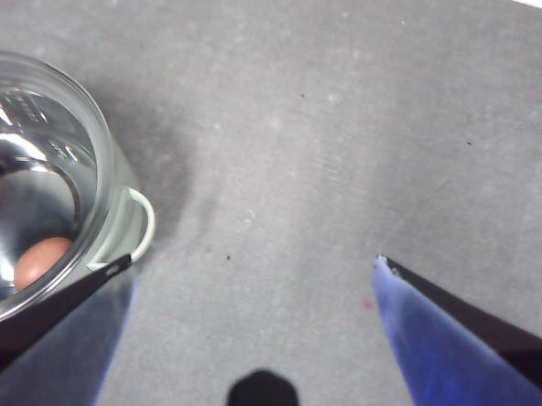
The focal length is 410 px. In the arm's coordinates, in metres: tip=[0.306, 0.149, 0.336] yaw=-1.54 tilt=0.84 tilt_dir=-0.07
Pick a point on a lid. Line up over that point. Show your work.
Lid: pixel (34, 154)
Spot straight below the gripper: (218, 350)
Gap right in the image: about -0.206 m
Gap up in the image: about 0.188 m
Image right, in the arm's axes = (cos(yaw), sin(yaw)) = (cos(-1.54), sin(-1.54)) = (0.031, -1.000)
Image up, in the arm's axes = (-sin(yaw), cos(yaw)) = (1.000, 0.031)
Move = gap right * image right + gap up * image up = -0.206 * (0.031, -1.000) + 0.188 * (1.000, 0.031) = (0.182, 0.212) m
New position = tip + move = (0.306, 0.149) + (0.182, 0.212) = (0.488, 0.361) m
Length of the move = sqrt(0.182^2 + 0.212^2) = 0.279 m
Lined up before moving (within 0.02 m)? 0.279 >= 0.02, so no
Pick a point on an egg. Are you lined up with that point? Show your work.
Egg: pixel (42, 255)
Spot straight below the gripper: (218, 350)
Gap right in the image: about -0.162 m
Gap up in the image: about 0.071 m
Image right, in the arm's axes = (cos(yaw), sin(yaw)) = (cos(-1.54), sin(-1.54)) = (0.031, -1.000)
Image up, in the arm's axes = (-sin(yaw), cos(yaw)) = (1.000, 0.031)
Move = gap right * image right + gap up * image up = -0.162 * (0.031, -1.000) + 0.071 * (1.000, 0.031) = (0.066, 0.164) m
New position = tip + move = (0.306, 0.149) + (0.066, 0.164) = (0.372, 0.313) m
Length of the move = sqrt(0.066^2 + 0.164^2) = 0.177 m
Lined up (within 0.02 m)? 0.177 >= 0.02, so no
